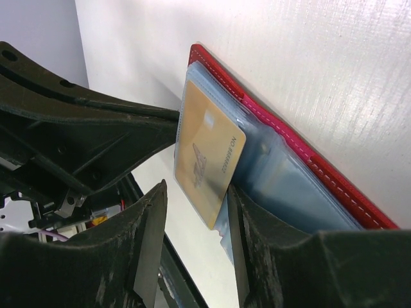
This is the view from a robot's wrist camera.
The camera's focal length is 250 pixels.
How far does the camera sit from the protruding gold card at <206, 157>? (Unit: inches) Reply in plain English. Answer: The protruding gold card at <206, 157> is at a depth of 5.9 in.
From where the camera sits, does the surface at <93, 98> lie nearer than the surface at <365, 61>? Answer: No
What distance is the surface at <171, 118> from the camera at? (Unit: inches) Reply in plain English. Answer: Seen from the camera, the surface at <171, 118> lies at a depth of 6.9 in.
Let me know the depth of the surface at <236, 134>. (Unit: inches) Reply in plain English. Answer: The surface at <236, 134> has a depth from the camera of 4.8 in.
